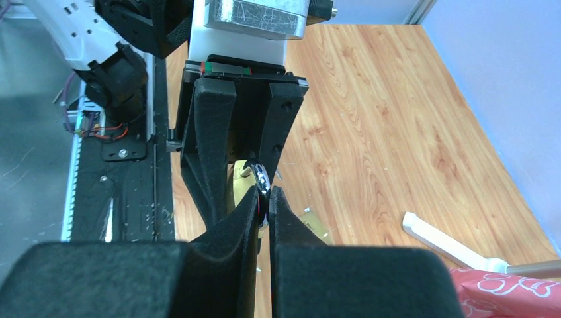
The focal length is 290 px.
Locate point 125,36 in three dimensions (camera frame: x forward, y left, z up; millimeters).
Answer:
(247, 133, 106)

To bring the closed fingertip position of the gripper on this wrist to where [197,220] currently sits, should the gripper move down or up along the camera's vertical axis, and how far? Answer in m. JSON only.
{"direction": "down", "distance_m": 0.081}

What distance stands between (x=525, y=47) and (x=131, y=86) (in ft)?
2.46

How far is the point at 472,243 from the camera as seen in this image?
1.682ft

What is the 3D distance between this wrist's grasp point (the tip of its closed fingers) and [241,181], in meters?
0.04

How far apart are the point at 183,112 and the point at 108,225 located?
13.83 inches

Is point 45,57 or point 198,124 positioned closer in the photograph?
point 198,124

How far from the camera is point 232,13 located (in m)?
0.12

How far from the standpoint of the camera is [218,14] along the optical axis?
11.9 centimetres

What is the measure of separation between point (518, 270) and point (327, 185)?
330 millimetres

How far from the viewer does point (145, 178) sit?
0.47m

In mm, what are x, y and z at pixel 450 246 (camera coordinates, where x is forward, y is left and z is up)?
(482, -296, -153)

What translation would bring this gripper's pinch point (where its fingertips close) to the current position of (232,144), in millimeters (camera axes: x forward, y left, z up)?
(44, 25, 28)

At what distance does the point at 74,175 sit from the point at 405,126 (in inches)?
24.56

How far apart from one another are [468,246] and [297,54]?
0.51m

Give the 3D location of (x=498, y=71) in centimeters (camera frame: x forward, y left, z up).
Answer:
(63.1, -49.4, 19.2)

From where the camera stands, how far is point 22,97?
0.49 m

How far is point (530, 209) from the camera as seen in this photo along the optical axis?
56.9 centimetres

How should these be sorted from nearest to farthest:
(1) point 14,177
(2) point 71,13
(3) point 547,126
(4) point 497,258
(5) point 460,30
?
1. (2) point 71,13
2. (1) point 14,177
3. (4) point 497,258
4. (3) point 547,126
5. (5) point 460,30

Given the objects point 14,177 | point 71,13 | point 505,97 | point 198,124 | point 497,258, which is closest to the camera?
point 198,124

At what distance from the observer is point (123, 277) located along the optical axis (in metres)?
0.03

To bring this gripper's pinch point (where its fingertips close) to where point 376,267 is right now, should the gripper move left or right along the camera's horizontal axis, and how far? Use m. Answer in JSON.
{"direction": "right", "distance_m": 0.017}

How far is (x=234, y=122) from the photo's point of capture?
0.18m

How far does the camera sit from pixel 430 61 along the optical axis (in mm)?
709

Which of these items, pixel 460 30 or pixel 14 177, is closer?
pixel 14 177

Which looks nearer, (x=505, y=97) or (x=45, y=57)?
(x=45, y=57)

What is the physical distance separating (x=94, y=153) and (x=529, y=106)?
2.736 feet
